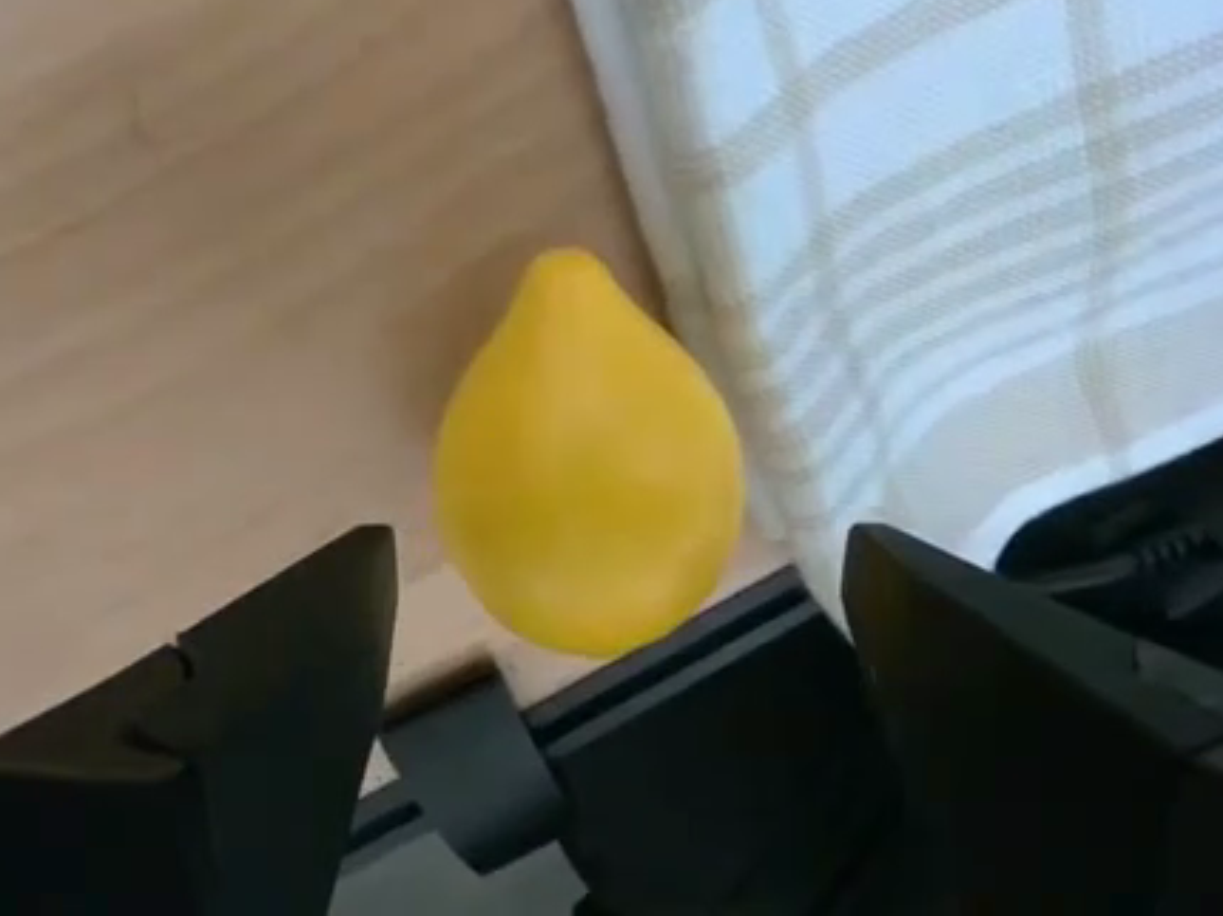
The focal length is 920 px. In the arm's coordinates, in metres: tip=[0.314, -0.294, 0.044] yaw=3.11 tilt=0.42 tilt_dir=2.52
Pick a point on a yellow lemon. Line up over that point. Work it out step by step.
Yellow lemon: at (587, 465)
Where the gripper would land: (624, 560)
Error right in the image ≈ -0.002 m
Error up in the image ≈ 0.011 m
Image right, in the arm's axes = (cos(yaw), sin(yaw)) = (cos(3.11), sin(3.11)) = (-1.000, 0.032)
Image up, in the arm's axes = (-sin(yaw), cos(yaw)) = (-0.032, -1.000)
Move = error right * image right + error up * image up = -0.002 * (-1.000, 0.032) + 0.011 * (-0.032, -1.000) = (0.002, -0.011) m
Goal = tip + move = (0.314, -0.294) + (0.002, -0.011) = (0.316, -0.305) m
Length of the move = sqrt(0.002^2 + (-0.011)^2) = 0.011 m
Lined up before moving (within 0.02 m)? 0.011 < 0.02, so yes
